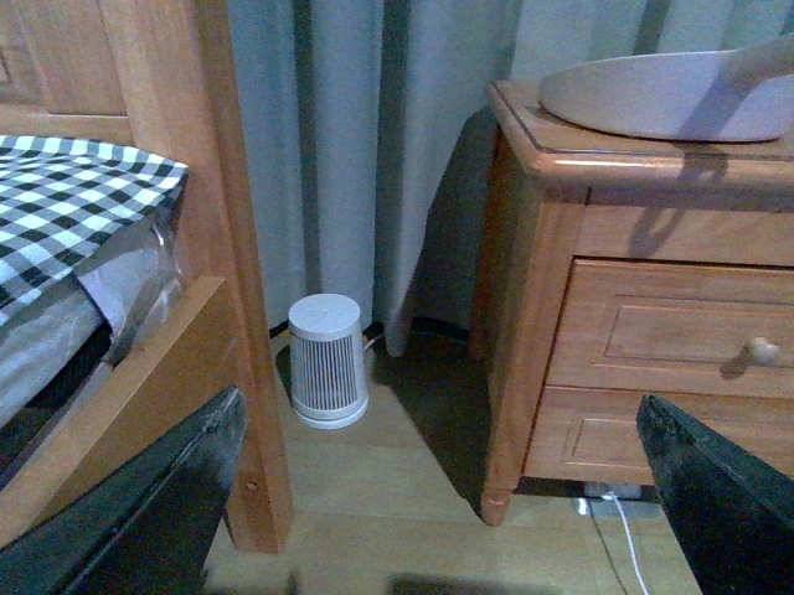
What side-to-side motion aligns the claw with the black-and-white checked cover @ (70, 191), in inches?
Left by 8.1 inches
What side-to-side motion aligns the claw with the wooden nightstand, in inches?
Right by 7.7 inches
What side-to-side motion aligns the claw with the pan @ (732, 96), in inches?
Right by 9.8 inches
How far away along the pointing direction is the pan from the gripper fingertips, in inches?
12.8 inches
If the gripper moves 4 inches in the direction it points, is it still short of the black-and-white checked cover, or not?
Yes
